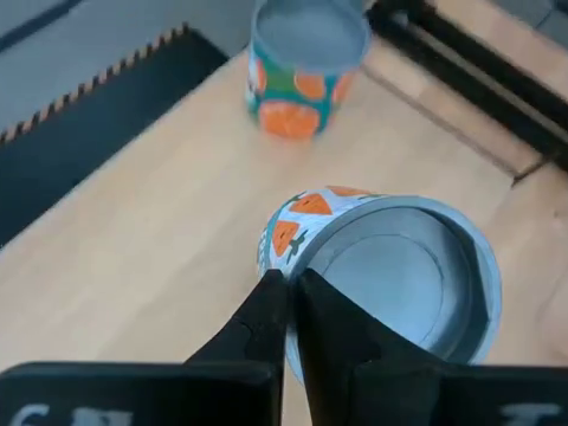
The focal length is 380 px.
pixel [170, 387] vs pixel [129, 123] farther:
pixel [129, 123]
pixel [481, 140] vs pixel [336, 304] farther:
pixel [481, 140]
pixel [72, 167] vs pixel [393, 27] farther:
pixel [72, 167]
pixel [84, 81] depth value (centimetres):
139.2
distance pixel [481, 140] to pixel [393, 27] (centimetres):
17.5
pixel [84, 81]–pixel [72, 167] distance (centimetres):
38.8
